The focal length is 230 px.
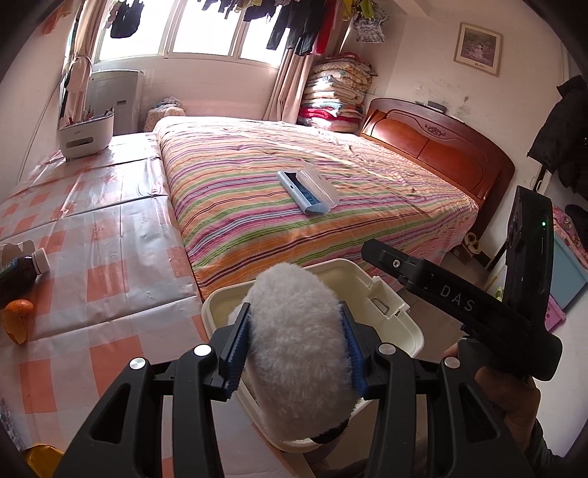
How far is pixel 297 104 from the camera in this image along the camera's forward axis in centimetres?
230.6

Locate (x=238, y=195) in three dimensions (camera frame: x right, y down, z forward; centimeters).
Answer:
(-10.1, -9.9, 39.5)

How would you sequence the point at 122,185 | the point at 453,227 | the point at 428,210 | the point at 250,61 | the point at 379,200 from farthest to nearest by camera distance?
the point at 250,61 → the point at 453,227 → the point at 428,210 → the point at 379,200 → the point at 122,185

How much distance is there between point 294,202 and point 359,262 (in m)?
0.185

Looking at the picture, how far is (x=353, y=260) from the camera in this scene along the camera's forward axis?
44.5cm

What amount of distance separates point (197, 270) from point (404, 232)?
0.515 metres

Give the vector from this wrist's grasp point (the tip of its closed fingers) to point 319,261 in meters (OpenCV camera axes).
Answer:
(0.041, -0.015, 0.238)

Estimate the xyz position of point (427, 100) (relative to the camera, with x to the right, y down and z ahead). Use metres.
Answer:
(1.325, -1.483, 1.578)

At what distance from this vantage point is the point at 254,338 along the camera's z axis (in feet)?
0.309

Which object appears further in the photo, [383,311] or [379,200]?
[379,200]

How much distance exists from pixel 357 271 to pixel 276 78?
2846 mm

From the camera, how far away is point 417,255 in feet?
2.420

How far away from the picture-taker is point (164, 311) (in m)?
0.187

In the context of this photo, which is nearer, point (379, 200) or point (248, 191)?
point (248, 191)

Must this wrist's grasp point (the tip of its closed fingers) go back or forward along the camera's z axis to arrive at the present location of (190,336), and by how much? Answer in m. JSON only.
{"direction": "forward", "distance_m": 0.046}

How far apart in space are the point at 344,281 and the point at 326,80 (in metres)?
2.625

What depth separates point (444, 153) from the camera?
1554 millimetres

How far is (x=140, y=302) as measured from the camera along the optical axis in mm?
185

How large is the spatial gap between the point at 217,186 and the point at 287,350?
1.284 feet

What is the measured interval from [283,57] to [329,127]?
3.674 feet

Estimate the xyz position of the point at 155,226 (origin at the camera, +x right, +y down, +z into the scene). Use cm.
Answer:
(-20.1, -3.4, 28.2)

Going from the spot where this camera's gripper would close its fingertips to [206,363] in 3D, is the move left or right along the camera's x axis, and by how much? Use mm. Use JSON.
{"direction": "left", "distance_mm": 31}

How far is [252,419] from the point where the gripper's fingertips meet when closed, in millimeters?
97

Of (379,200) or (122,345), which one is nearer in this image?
(122,345)

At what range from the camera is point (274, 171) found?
1.726 feet

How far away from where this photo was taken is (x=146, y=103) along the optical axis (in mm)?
1622

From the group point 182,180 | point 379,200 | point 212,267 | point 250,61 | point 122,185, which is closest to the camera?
point 212,267
